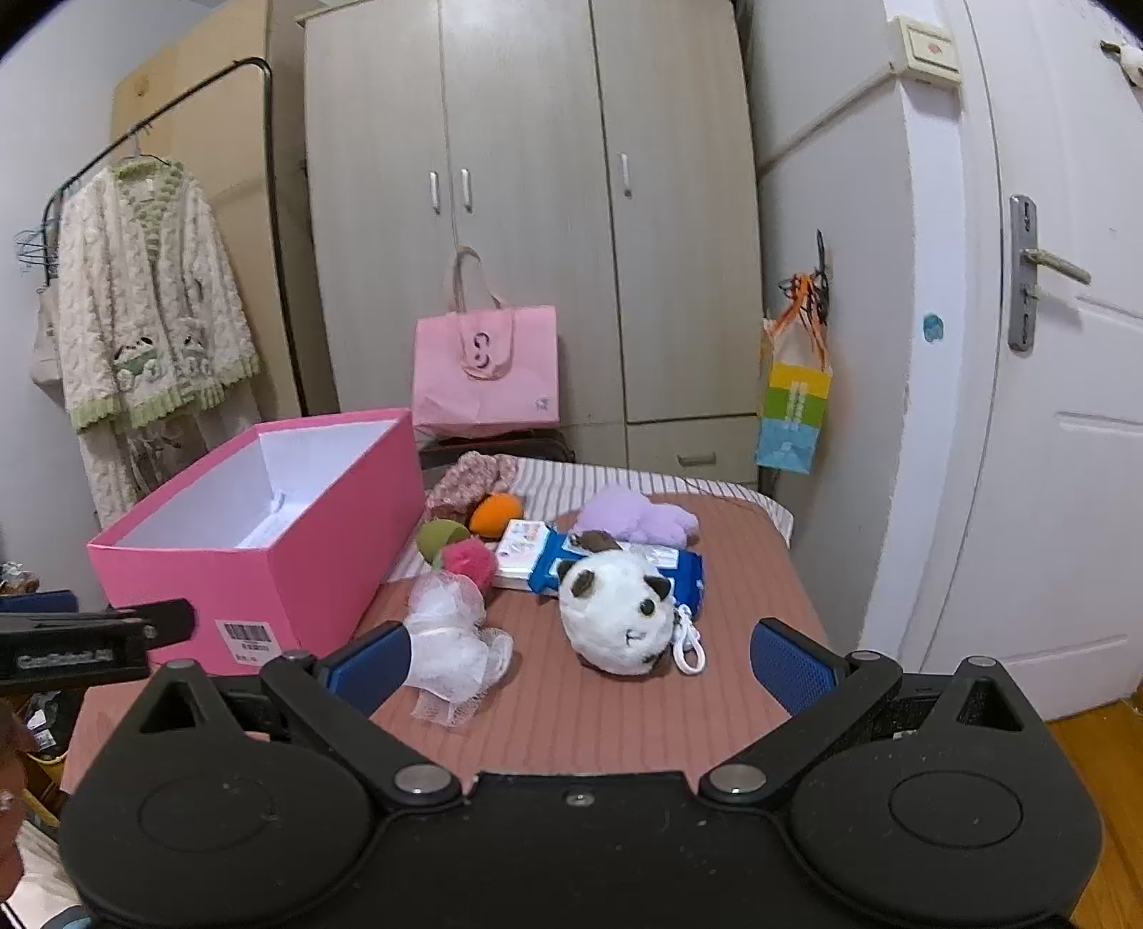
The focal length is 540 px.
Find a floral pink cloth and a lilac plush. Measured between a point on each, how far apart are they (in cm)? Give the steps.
Floral pink cloth: pixel (478, 475), depth: about 47.8 cm
Lilac plush: pixel (621, 511), depth: about 45.8 cm
Difference across the image: about 13.1 cm
Depth difference = 47.8 - 45.8 = 2.0 cm
Distance = sqrt(difference across the image^2 + depth difference^2) = sqrt(13.1^2 + 2.0^2) = 13.3 cm
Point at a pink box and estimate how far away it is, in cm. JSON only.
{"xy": [259, 530], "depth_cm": 52.4}
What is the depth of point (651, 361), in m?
1.202
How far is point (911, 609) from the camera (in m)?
0.723
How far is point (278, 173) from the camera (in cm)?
106.0
